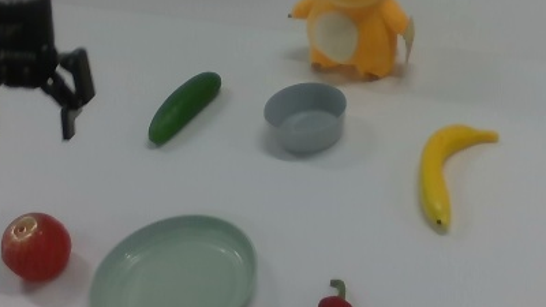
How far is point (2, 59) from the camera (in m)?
0.907
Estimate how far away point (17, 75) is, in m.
0.912
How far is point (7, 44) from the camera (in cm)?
87.1
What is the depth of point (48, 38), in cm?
89.6
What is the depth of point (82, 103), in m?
0.911
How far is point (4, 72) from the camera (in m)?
0.903
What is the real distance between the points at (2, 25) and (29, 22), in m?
0.027
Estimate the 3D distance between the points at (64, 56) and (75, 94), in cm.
4.4
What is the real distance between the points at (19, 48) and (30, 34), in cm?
1.8
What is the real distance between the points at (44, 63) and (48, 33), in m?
0.034
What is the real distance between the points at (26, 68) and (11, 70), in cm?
2.4
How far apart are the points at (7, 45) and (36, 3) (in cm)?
5.4
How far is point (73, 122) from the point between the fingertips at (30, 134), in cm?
6.0
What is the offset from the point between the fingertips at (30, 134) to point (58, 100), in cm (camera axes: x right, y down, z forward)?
4.1, -4.0, -3.4
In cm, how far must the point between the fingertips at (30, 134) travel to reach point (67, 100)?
7.3
